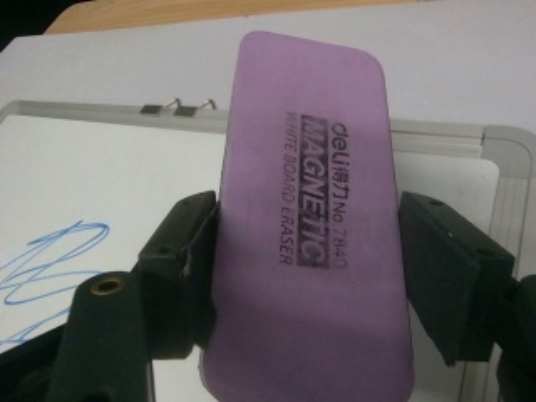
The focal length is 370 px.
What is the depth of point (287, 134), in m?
0.10
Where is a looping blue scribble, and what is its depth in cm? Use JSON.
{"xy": [24, 273], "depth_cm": 23.0}
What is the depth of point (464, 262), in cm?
6.9
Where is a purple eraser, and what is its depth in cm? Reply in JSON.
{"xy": [312, 344], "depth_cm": 7.9}
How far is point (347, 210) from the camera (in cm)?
9.2
